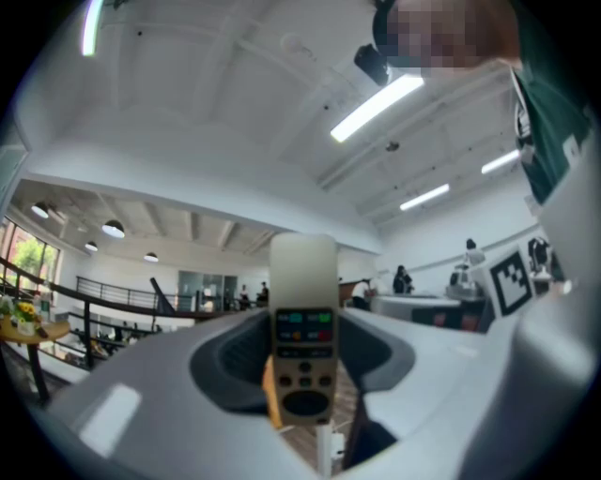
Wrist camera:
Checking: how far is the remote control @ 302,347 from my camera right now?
I'd say 9.4 centimetres.
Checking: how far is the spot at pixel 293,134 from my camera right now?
I'd say 211.9 centimetres.
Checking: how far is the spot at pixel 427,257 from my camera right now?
I'd say 330.2 centimetres.
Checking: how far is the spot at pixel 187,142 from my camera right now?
I'd say 144.7 centimetres.
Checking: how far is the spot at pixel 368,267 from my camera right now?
I'd say 467.1 centimetres.
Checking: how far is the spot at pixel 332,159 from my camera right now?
I'd say 263.9 centimetres.
